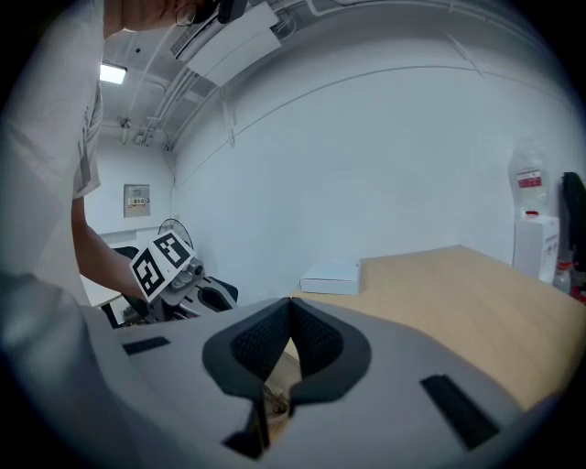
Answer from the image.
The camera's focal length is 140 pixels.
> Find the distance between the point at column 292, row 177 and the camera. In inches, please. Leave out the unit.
39.8
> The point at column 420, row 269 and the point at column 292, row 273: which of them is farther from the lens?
point at column 292, row 273
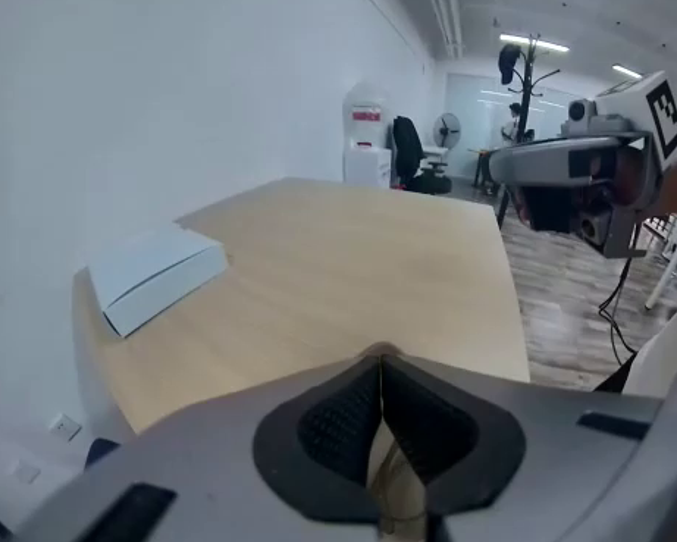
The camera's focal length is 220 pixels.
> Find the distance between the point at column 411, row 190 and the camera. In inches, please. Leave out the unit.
94.1
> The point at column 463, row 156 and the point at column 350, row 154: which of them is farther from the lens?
point at column 463, row 156
